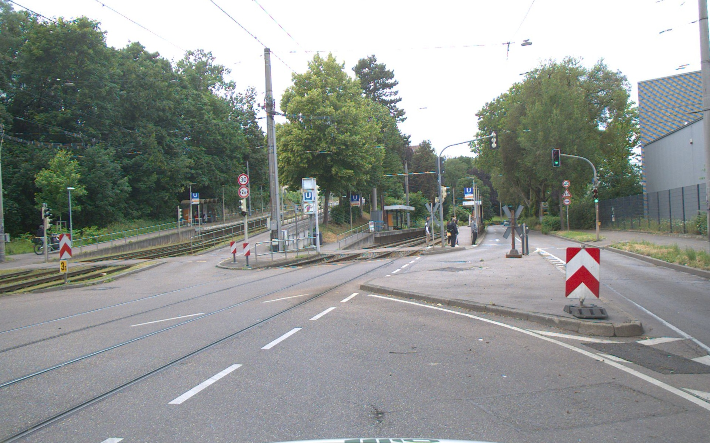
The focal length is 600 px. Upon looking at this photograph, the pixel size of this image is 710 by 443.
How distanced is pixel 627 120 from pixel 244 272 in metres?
54.6

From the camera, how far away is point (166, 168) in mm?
59315

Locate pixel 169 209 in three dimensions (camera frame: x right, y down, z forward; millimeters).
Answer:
(-21911, -942, 68276)

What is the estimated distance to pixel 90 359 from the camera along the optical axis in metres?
7.45

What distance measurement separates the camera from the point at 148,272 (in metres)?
24.7

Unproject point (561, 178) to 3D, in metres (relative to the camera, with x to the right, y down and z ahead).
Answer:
(17.53, -3.29, 52.09)

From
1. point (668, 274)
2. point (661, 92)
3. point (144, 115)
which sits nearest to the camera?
point (668, 274)

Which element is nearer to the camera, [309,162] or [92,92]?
[309,162]

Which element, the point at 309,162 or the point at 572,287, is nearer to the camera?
the point at 572,287

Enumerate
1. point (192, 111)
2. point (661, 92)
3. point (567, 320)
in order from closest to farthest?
1. point (567, 320)
2. point (661, 92)
3. point (192, 111)

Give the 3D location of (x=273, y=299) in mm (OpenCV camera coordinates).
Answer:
(-1948, 1722, 13240)

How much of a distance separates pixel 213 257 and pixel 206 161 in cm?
3761

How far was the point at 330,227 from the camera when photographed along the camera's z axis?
5144 cm

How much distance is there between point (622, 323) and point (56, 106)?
6177cm

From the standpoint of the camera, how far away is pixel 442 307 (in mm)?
10786

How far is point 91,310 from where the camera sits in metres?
13.2

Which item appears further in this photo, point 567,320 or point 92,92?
point 92,92

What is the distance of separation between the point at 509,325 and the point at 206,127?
211 ft

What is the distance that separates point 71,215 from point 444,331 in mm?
44747

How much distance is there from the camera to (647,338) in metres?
7.98

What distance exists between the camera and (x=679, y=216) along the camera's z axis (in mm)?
33596

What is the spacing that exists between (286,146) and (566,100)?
24665 mm

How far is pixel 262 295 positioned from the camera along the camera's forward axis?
1427cm
